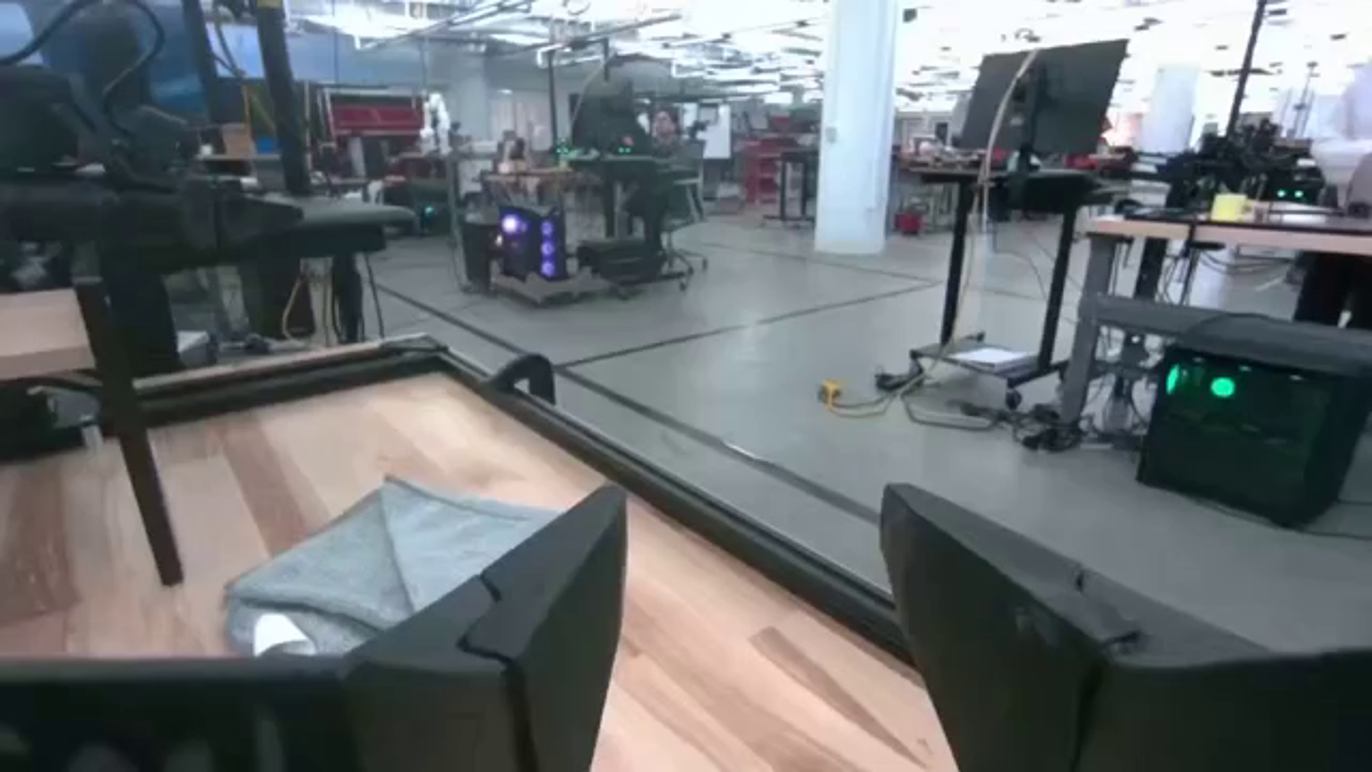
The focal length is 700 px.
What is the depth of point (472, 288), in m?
4.998
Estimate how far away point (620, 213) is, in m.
4.831
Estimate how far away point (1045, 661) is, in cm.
6.5
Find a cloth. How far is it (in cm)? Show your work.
Position in the image: (384, 562)
Edges: (238, 651), (480, 496)
Apparent size = sqrt((480 - 238)^2 + (651 - 496)^2) = 287 px
Real size ≈ 16.0 cm
Depth = focal length * real size / apparent size = 700 * 16.0 / 287 = 39.0 cm
